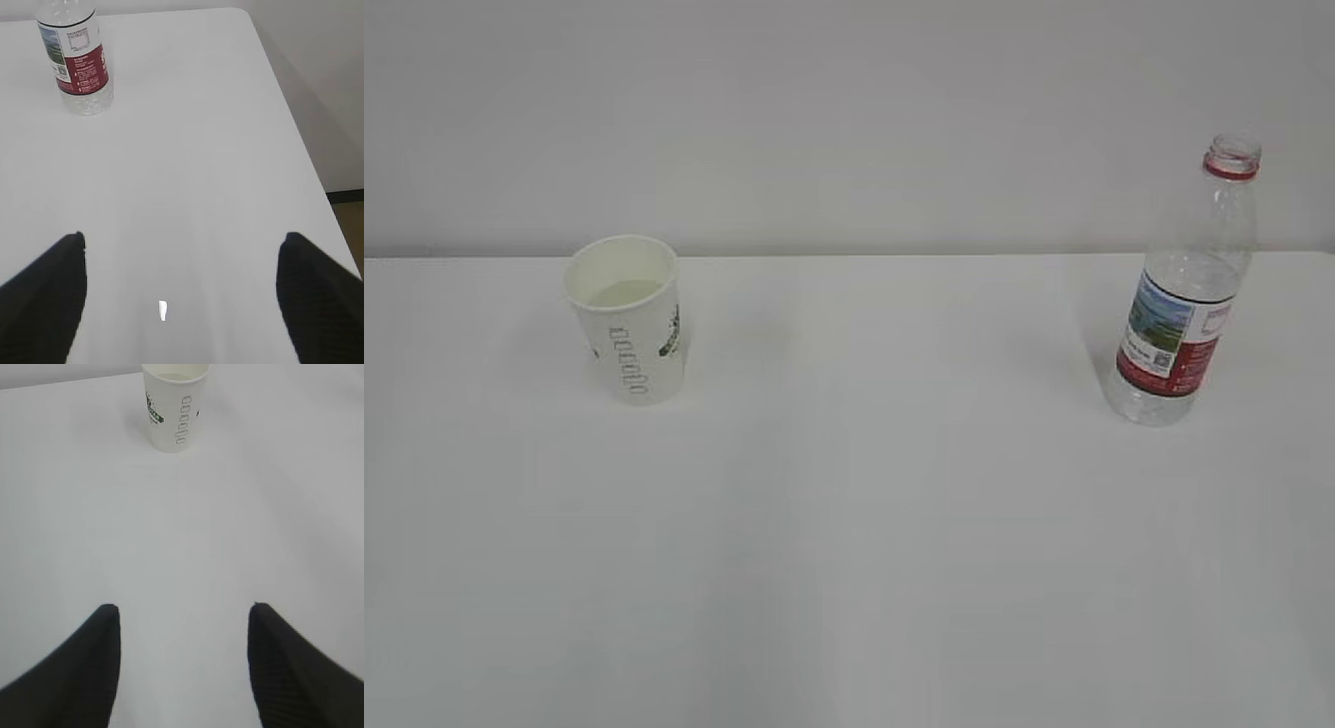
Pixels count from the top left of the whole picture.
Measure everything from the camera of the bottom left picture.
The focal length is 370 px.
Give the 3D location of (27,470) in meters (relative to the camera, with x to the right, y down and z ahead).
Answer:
(-0.201, -0.098, 0.484)

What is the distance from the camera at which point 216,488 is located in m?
0.480

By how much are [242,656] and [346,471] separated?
0.309 meters

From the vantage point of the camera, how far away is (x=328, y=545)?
1.425ft

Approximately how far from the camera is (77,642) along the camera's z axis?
9.5cm

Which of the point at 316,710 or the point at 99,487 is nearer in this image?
the point at 316,710

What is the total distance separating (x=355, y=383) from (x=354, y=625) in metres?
0.463

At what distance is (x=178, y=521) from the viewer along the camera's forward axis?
0.444 meters

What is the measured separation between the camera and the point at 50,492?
0.463m

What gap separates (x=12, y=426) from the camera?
1.746ft

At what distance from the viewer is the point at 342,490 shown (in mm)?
488

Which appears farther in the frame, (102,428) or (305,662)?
(102,428)

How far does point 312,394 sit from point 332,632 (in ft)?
1.377

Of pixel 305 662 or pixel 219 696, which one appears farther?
pixel 219 696

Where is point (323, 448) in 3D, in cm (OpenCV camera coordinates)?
(20.3, -14.0, 53.7)

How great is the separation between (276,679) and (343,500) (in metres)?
0.432

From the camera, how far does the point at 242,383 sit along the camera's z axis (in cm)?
62.7
